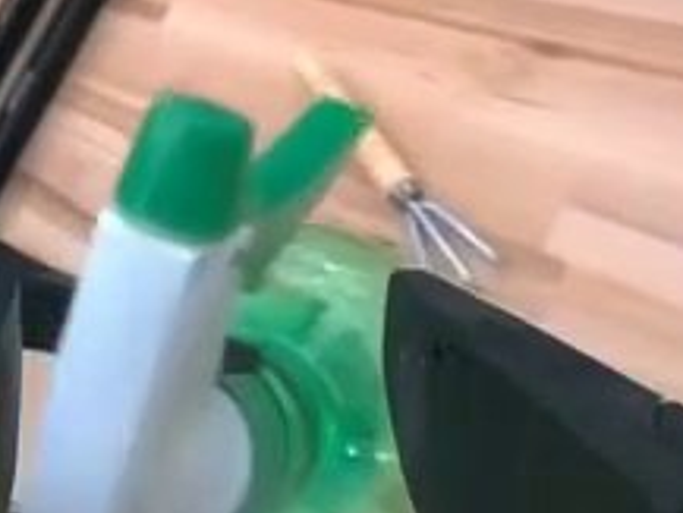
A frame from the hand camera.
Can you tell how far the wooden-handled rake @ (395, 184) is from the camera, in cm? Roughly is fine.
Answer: 49 centimeters
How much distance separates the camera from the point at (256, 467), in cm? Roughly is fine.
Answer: 17 centimeters
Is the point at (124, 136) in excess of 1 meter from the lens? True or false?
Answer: false
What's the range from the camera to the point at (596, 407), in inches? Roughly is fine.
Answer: 3 inches
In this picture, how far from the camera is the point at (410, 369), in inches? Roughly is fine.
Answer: 4 inches
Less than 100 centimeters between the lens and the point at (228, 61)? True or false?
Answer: true
